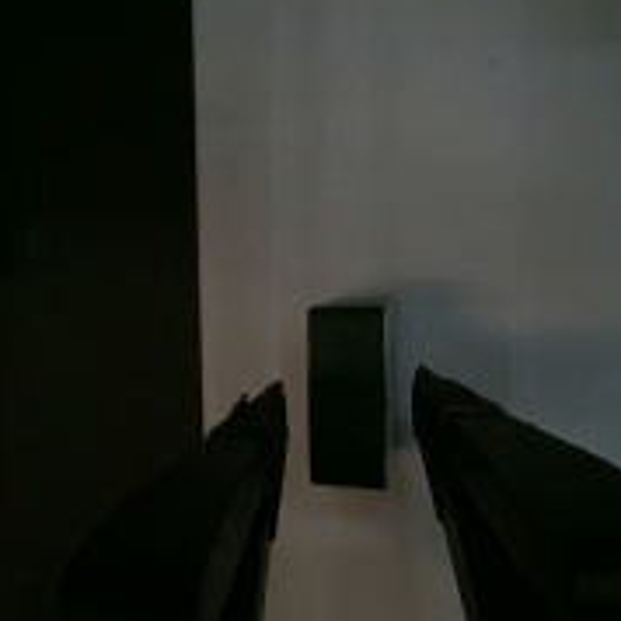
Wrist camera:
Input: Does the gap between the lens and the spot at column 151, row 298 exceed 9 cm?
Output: Yes.
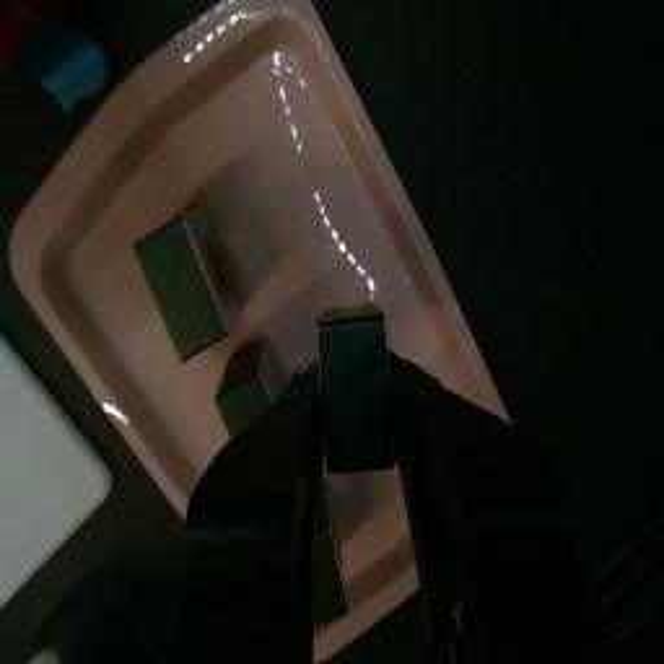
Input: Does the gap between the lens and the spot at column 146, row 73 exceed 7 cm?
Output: Yes.
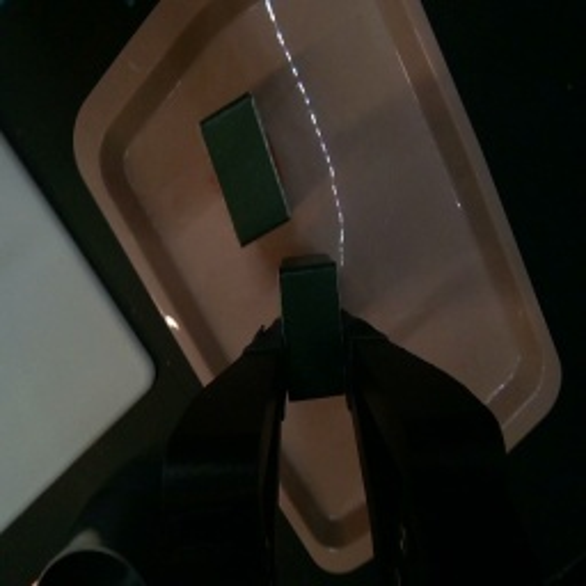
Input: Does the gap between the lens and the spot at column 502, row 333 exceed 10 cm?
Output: Yes.
